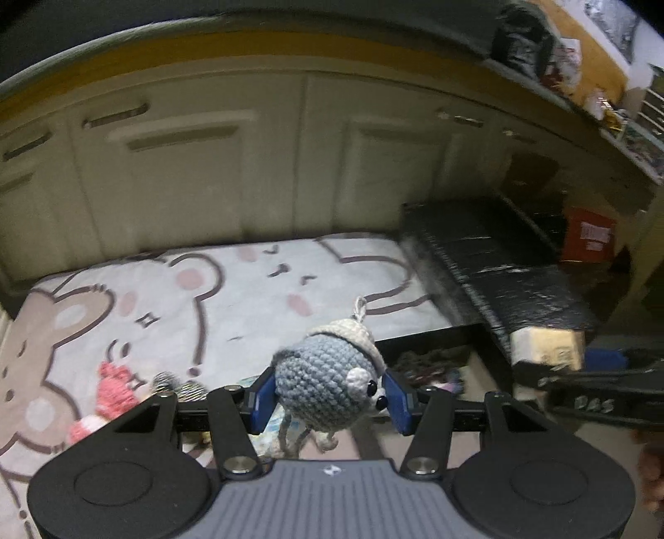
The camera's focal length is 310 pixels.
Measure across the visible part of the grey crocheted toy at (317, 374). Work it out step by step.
True size ≈ 4.5 cm
Edges: (296, 342), (352, 426)
Apparent size = √((352 − 296)² + (426 − 342)²) = 101 px
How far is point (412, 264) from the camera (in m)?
0.53
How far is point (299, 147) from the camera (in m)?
0.42
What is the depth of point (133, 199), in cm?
39.5
